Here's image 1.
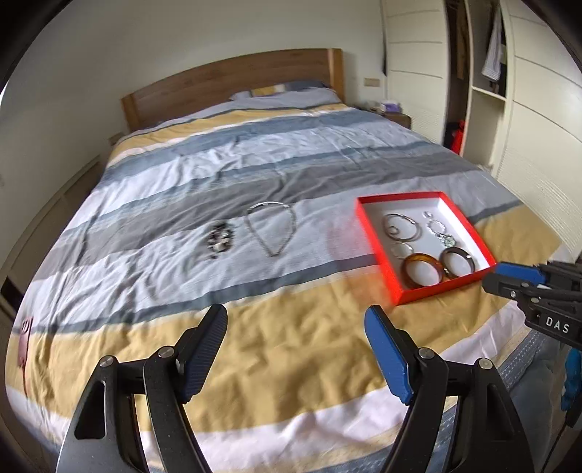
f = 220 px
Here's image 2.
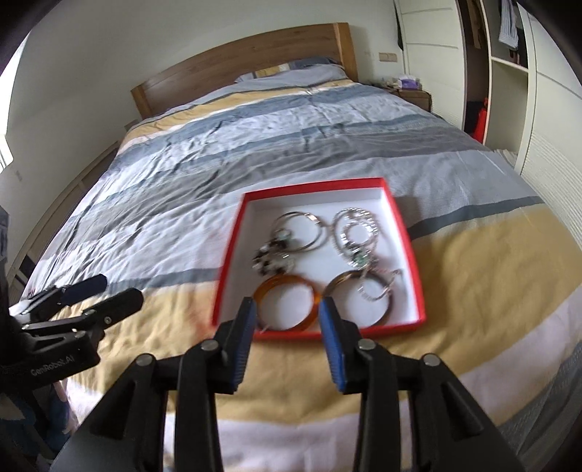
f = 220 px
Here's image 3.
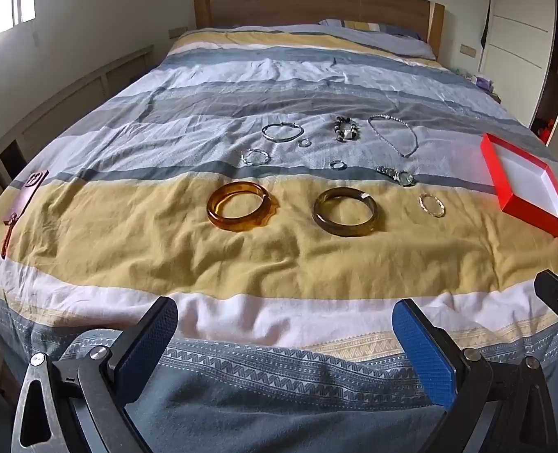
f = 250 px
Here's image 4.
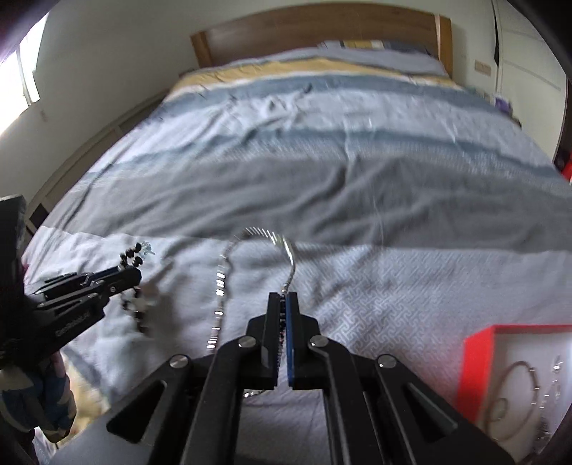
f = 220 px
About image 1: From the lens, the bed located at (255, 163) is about 653 millimetres away.
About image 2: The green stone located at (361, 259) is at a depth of 248 millimetres.
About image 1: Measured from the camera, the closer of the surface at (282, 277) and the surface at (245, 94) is the surface at (282, 277).
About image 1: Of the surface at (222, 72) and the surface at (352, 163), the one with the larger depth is the surface at (222, 72).
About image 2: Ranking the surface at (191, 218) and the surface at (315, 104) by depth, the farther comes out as the surface at (315, 104).
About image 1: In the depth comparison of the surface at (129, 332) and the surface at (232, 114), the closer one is the surface at (129, 332).
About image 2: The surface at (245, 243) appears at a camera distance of 299 millimetres.
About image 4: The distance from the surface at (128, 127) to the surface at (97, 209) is 1434 millimetres.
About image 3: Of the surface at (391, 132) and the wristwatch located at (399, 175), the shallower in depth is the wristwatch located at (399, 175).
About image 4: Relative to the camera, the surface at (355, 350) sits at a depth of 131 millimetres.
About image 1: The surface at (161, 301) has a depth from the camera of 309 millimetres.
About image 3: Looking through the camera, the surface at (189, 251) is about 250 millimetres away.
